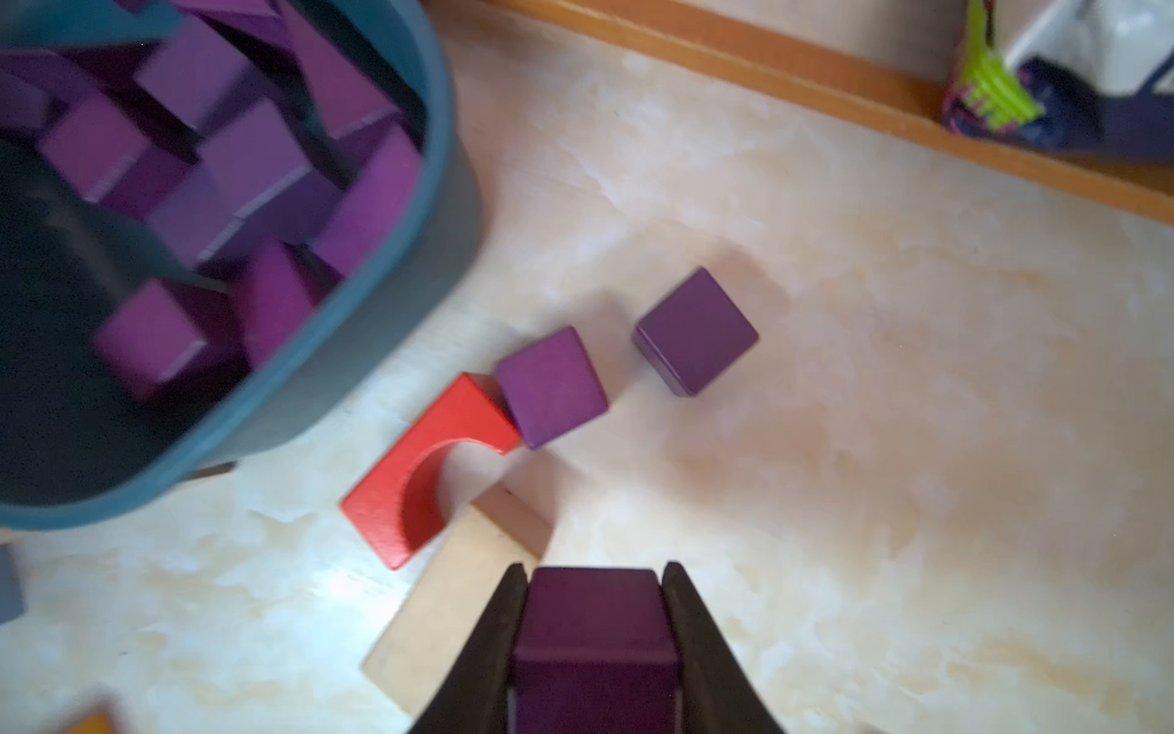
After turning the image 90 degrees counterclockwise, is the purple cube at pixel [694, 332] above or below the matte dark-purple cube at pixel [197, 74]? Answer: above
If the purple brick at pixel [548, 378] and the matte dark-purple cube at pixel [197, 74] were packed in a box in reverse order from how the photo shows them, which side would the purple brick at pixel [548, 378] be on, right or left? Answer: left
